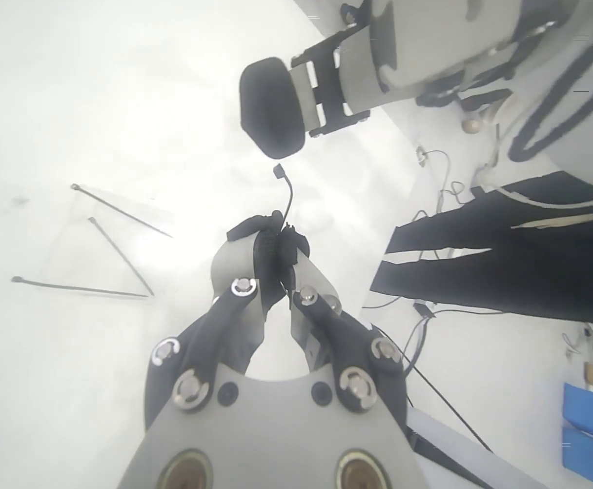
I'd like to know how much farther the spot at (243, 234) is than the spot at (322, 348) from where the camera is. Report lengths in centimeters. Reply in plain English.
Behind the spot at (322, 348), at a greater camera distance, sits the spot at (243, 234), by 3.2 centimetres.
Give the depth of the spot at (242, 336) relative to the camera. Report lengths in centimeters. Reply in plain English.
The spot at (242, 336) sits 8.3 centimetres from the camera.
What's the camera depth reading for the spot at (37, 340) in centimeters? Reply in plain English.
The spot at (37, 340) has a depth from the camera of 18.1 centimetres.
